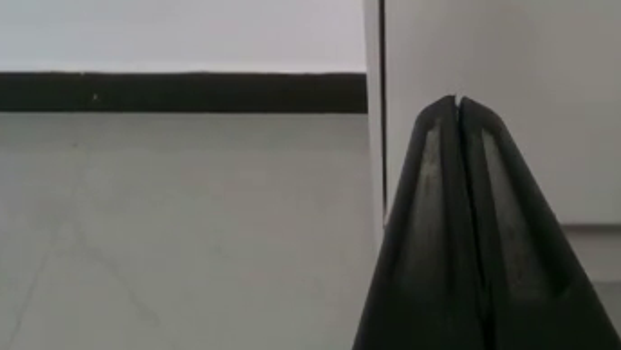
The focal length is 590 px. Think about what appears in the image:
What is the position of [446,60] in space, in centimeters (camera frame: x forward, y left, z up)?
(33.2, -7.9, 6.7)

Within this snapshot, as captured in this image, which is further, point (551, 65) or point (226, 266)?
point (226, 266)

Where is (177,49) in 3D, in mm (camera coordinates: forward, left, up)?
(669, 143, 139)

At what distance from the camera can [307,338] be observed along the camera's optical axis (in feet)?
1.857

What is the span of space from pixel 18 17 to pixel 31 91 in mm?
100

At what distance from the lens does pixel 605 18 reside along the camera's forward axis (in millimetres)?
297

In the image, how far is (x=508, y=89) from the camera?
13.58 inches

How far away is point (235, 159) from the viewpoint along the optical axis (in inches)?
27.10

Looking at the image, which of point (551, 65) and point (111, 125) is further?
point (111, 125)

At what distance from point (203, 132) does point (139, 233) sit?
13.8 centimetres

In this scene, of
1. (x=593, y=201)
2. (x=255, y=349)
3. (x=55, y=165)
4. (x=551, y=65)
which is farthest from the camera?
(x=55, y=165)

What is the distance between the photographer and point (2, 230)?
26.56 inches

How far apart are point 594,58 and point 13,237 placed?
0.600 meters

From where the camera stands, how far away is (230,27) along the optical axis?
2.096ft

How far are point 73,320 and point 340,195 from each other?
28.3cm

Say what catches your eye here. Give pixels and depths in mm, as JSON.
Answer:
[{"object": "grey floor", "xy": [105, 260], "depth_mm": 638}]

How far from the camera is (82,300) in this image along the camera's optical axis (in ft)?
2.028

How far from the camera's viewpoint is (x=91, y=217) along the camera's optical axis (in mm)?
670
